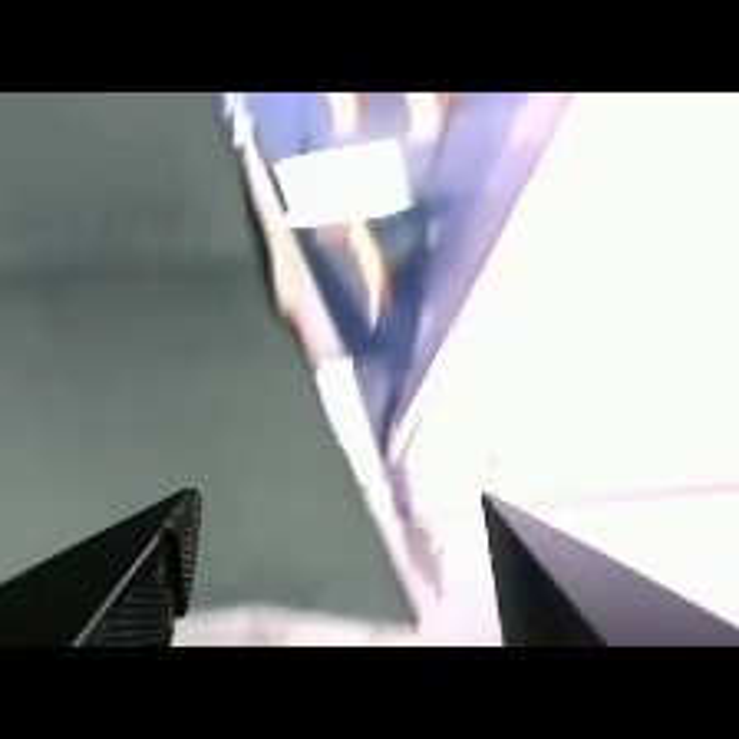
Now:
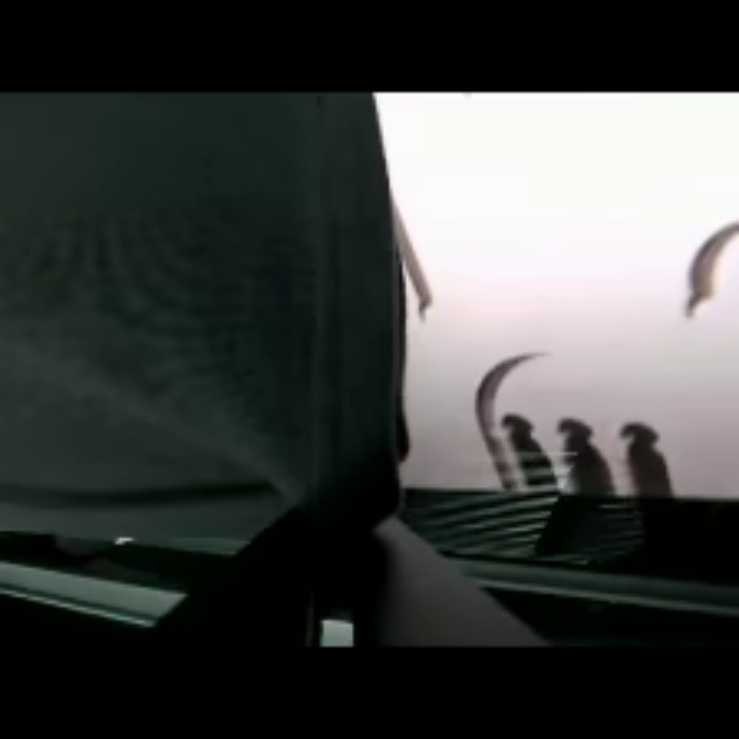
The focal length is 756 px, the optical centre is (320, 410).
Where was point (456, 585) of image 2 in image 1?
on the gripper
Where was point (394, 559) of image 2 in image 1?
on the gripper
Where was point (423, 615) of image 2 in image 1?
on the gripper
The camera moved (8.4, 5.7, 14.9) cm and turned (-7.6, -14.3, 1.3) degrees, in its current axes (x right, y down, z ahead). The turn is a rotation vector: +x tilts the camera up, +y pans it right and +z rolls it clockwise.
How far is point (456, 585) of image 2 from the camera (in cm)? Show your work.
Same point in image 1: it moves with the camera, so can't triangulate
Depth ≈ 11.8 cm
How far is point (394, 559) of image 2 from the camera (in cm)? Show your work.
Same point in image 1: it moves with the camera, so can't triangulate
Depth ≈ 12.6 cm
